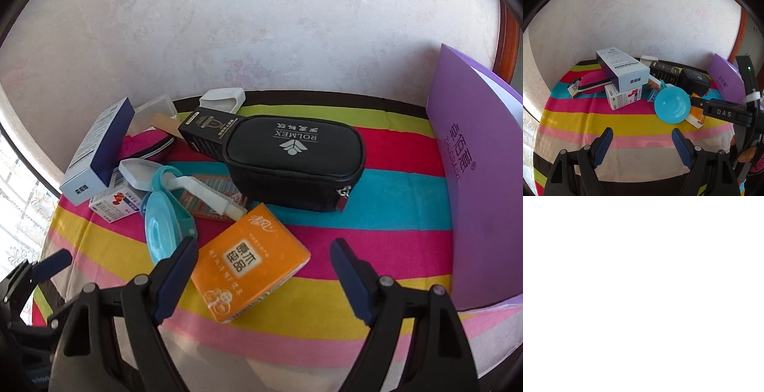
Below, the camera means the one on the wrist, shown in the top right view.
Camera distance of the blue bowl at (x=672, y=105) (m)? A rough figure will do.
0.17 m
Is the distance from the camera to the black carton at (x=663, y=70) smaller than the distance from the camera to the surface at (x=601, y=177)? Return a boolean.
False
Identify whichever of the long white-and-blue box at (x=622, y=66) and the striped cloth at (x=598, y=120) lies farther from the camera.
The striped cloth
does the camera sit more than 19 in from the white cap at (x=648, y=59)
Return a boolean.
False
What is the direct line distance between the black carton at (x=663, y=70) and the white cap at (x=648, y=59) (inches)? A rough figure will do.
4 in
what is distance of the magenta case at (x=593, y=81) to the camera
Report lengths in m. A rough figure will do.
0.16 m
